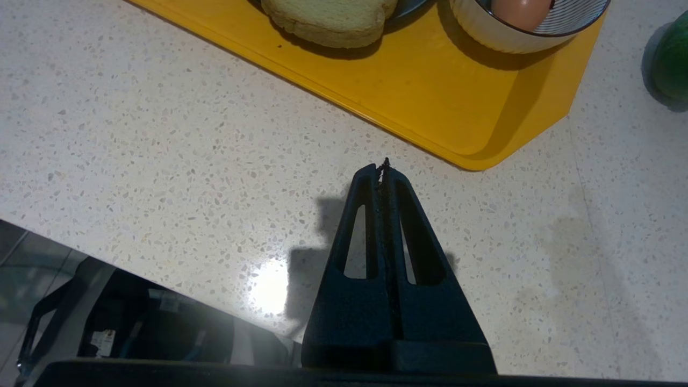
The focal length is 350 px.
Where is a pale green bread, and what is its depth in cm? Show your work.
Pixel: (337, 23)
Endpoints: (276, 23), (384, 23)
Span in the image = 384 - 276 = 108 px
Real span: about 7.6 cm
Distance = focal length * real span / span in the image = 350 * 7.6 / 108 = 24.6 cm
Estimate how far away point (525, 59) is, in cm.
27.6
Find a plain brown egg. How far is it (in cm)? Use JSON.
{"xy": [524, 19], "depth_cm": 24.0}
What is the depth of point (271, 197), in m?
0.252
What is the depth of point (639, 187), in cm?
27.7
